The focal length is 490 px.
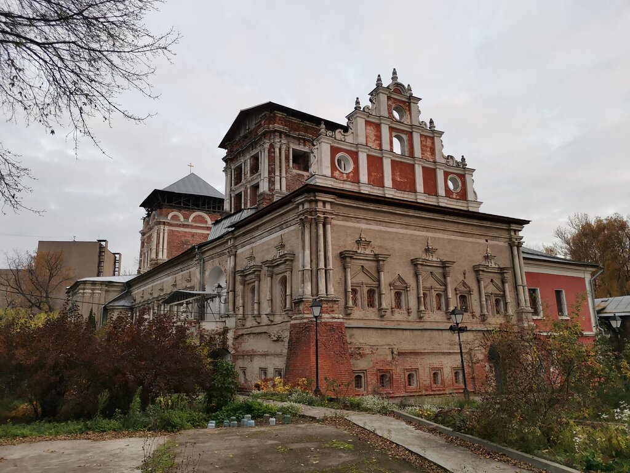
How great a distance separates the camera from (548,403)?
29.9ft

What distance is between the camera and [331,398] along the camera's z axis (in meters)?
15.6

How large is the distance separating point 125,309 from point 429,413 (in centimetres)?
3408

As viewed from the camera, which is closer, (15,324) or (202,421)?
(202,421)

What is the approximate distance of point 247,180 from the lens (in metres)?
32.8

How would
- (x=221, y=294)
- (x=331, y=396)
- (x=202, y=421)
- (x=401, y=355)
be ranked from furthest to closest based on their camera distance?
(x=221, y=294), (x=401, y=355), (x=331, y=396), (x=202, y=421)

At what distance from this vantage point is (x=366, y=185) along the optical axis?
877 inches

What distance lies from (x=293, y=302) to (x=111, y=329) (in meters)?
6.93

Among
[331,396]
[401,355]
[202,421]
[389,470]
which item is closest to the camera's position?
[389,470]

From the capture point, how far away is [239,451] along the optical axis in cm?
864

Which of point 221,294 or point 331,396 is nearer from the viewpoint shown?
point 331,396

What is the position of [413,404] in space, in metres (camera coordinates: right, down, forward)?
(2.98, 5.09, 14.94)

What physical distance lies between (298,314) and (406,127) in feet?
37.7

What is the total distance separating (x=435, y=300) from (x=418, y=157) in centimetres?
716

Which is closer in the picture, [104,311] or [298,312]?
[298,312]

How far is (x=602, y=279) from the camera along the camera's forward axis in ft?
131

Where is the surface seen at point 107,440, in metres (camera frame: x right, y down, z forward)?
(-4.03, 3.97, 9.59)

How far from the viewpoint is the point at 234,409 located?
41.0ft

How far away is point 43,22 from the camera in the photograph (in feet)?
23.0

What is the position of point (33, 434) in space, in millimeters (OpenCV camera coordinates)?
(-5770, 4055, 10086)

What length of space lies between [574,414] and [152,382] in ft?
30.8

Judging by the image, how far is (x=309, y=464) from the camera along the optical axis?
7.94 meters

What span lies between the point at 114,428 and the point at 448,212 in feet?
56.9
